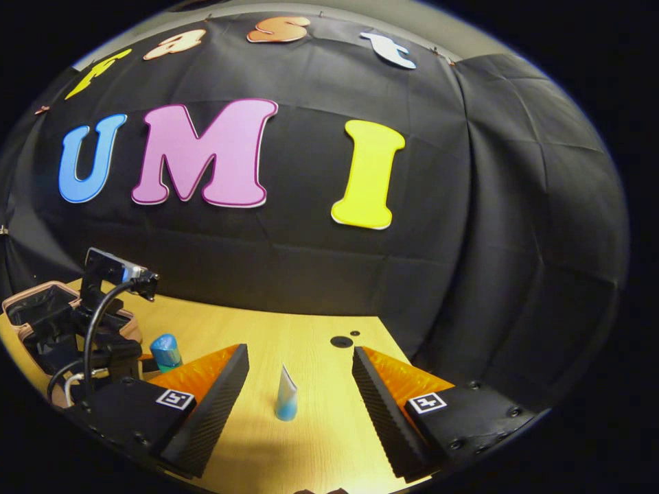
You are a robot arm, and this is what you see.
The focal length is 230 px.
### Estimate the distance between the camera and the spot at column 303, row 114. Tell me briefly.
17.2 in, roughly.

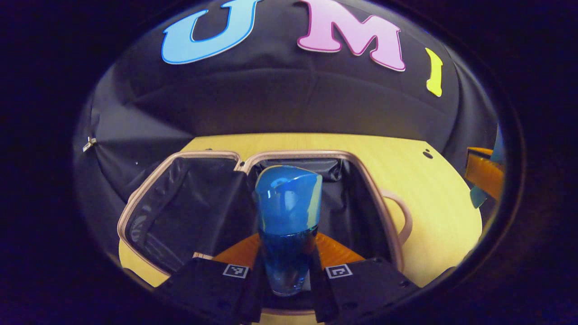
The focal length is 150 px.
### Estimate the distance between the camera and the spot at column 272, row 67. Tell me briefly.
11.5 in, roughly.

